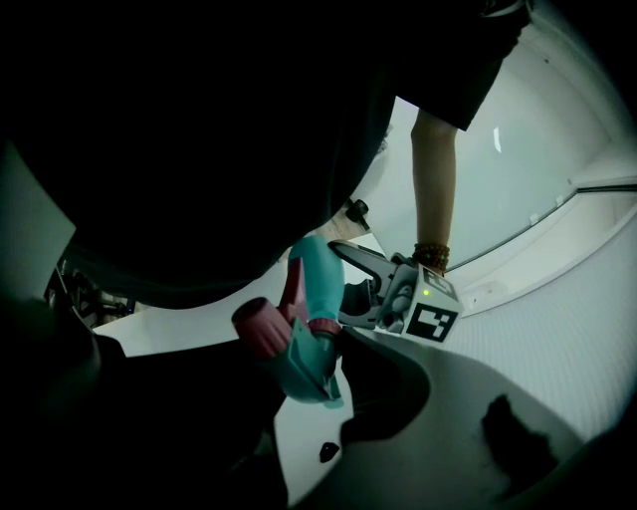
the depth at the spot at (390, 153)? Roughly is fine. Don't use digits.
sixty-four inches

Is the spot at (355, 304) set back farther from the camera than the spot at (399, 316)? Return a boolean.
true

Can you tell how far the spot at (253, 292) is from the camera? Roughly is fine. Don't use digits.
fourteen inches

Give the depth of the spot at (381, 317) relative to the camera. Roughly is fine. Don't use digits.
seven inches

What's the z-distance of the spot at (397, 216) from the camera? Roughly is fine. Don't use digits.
sixty-eight inches

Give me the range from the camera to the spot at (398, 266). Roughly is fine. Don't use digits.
six inches

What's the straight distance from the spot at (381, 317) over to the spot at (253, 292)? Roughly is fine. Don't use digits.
twelve inches

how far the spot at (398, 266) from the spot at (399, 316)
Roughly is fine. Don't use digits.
two inches

